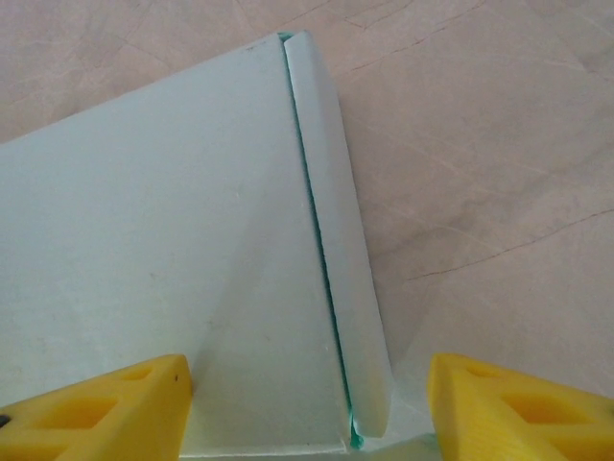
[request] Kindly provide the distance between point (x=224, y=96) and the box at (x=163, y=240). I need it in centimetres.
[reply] 4.1
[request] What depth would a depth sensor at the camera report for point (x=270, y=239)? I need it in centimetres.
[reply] 9.0
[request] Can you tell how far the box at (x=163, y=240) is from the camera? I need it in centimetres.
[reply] 10.0
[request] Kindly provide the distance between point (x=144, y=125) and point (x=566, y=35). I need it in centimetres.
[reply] 12.7
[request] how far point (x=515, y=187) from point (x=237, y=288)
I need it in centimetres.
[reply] 8.9
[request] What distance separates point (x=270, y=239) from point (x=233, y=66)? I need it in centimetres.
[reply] 4.5
